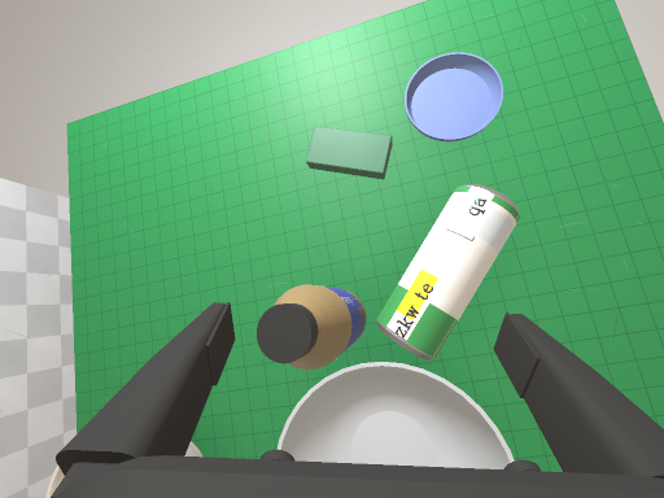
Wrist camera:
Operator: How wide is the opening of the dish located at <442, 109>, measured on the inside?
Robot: 8.0 cm.
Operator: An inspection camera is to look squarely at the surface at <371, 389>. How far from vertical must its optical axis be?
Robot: 43 degrees.
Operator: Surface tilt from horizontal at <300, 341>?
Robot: 0 degrees.
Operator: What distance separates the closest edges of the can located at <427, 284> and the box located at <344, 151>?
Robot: 6.2 cm.
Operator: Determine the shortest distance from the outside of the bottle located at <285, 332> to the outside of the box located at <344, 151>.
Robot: 10.9 cm.
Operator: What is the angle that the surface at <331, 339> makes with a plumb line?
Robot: 26 degrees.
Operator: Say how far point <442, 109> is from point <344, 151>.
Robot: 9.9 cm.
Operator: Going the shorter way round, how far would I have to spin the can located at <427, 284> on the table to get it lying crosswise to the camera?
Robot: 58 degrees.
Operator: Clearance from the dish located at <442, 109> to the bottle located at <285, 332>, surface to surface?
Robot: 15.6 cm.
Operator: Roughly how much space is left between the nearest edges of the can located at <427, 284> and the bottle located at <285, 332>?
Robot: 1.1 cm.
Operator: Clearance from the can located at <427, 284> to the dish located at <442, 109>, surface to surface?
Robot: 4.7 cm.
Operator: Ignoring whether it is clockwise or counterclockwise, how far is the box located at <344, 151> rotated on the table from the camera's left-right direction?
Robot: 14 degrees.
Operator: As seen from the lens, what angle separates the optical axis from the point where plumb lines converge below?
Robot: 15 degrees.
